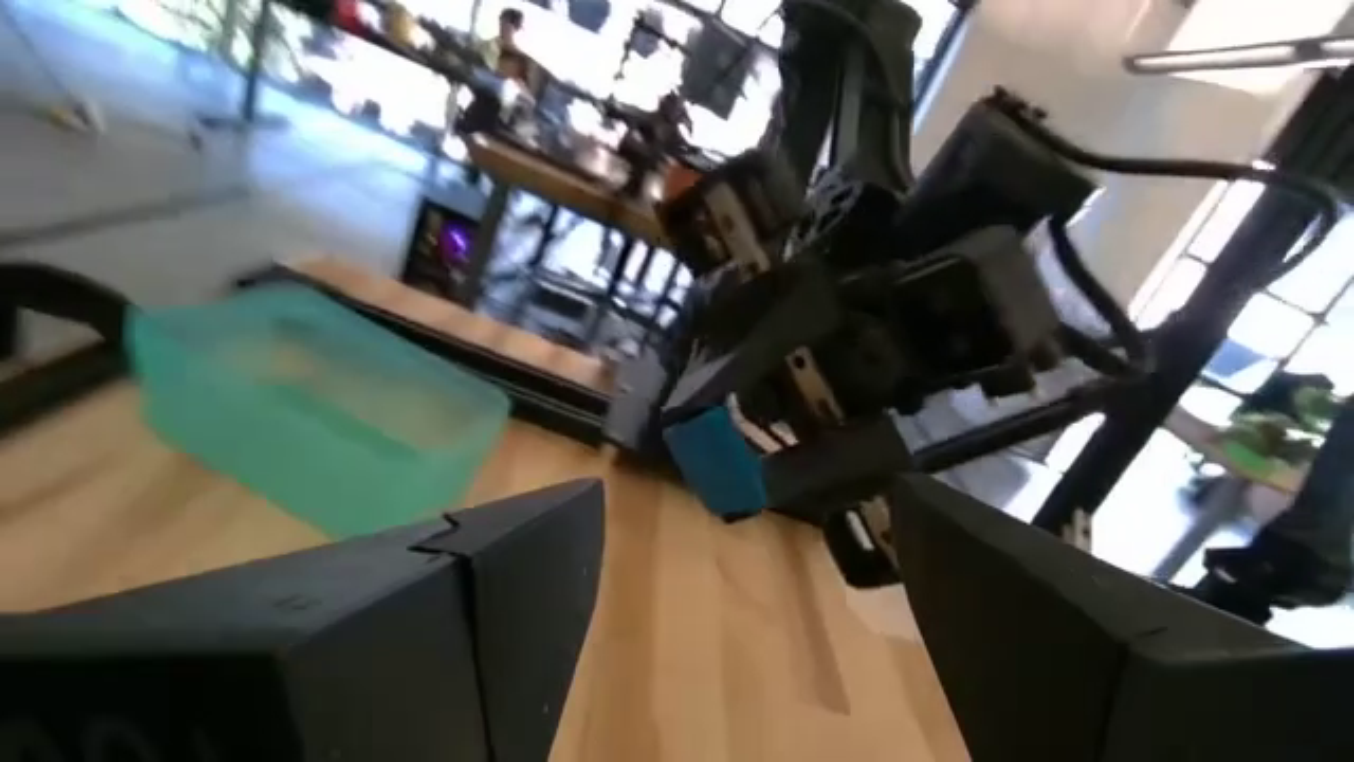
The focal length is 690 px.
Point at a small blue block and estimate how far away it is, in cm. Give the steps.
Position in the image: (716, 458)
Edge pixels: (696, 418), (746, 517)
Span in pixels = √((746 − 696)² + (517 − 418)²) = 111 px
Real span ≈ 3.5 cm
Distance from the camera = focal length × real span ÷ span in pixels = 690 × 3.5 ÷ 111 = 21.8 cm
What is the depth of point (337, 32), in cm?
359.0
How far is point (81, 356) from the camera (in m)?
0.395
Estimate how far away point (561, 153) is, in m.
1.875
